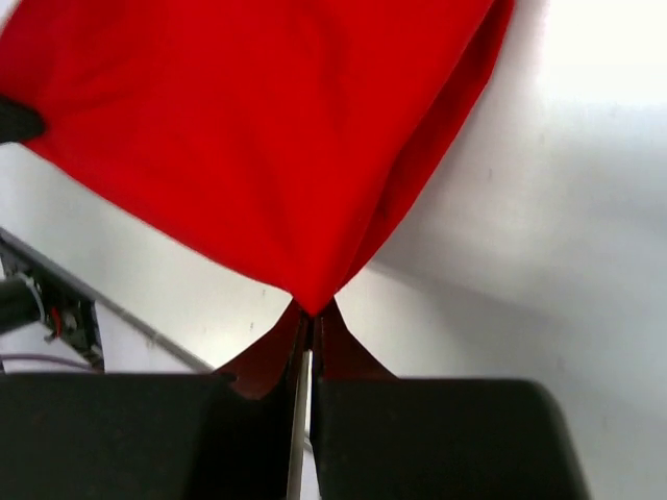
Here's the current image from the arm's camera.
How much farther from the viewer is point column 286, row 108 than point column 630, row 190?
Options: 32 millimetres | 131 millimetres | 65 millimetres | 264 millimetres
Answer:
32 millimetres
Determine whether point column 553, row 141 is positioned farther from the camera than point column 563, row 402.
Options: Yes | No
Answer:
No
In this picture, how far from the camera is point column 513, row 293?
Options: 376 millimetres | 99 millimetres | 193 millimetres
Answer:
193 millimetres
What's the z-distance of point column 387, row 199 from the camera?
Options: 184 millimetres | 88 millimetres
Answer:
184 millimetres
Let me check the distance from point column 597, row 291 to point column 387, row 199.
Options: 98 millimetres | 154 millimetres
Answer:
98 millimetres
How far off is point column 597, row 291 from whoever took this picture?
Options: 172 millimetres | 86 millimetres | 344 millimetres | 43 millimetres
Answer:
172 millimetres
